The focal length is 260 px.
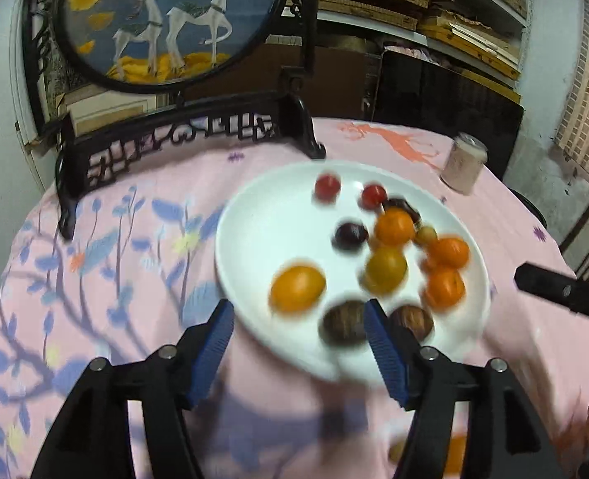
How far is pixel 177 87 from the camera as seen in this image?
0.837 feet

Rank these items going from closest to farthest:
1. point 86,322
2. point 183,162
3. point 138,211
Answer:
1. point 86,322
2. point 138,211
3. point 183,162

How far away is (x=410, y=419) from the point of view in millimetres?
135

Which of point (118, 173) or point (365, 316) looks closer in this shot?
point (365, 316)

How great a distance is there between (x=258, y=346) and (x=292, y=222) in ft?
0.43

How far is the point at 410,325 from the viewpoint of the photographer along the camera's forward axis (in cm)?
16.1

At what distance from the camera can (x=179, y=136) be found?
309mm

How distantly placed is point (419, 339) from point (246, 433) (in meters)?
0.13

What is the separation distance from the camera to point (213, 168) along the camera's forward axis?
1.083 feet

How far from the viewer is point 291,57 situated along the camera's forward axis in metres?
0.84

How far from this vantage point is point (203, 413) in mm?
129

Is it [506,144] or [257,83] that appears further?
[506,144]

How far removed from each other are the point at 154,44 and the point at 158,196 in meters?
0.19

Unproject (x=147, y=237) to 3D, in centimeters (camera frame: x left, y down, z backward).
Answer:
(15.0, -0.2, -22.9)

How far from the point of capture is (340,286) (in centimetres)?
21.0

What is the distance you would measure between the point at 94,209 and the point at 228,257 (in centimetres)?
22.6

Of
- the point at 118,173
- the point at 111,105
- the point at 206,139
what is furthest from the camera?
the point at 111,105

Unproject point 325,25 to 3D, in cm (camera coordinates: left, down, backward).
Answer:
(-13.2, -92.0, -80.2)

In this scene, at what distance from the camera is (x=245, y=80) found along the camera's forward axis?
2.915ft

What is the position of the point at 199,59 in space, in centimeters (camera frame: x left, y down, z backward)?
(12.2, -22.7, -24.8)

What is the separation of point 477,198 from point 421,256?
0.767ft

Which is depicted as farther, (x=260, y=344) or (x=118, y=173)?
(x=118, y=173)

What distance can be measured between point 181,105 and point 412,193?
31.7 centimetres
